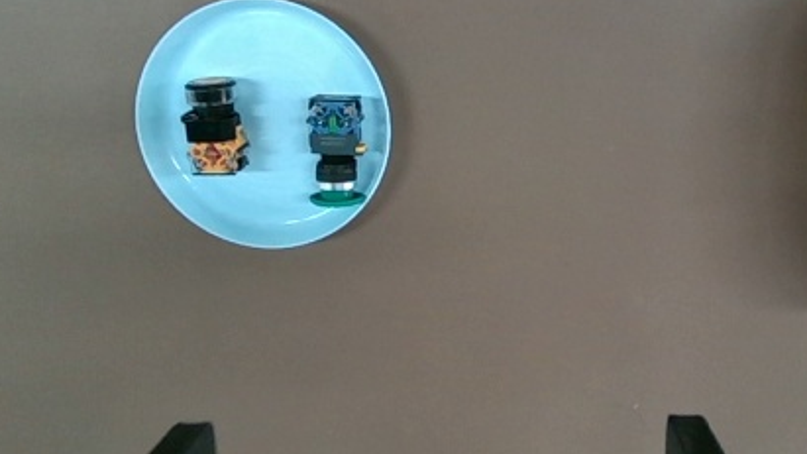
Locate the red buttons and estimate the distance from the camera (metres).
Red buttons not found
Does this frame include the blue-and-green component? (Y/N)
Y
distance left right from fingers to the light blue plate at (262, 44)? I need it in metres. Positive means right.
-0.159
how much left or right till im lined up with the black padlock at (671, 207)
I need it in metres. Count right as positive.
Black padlock not visible
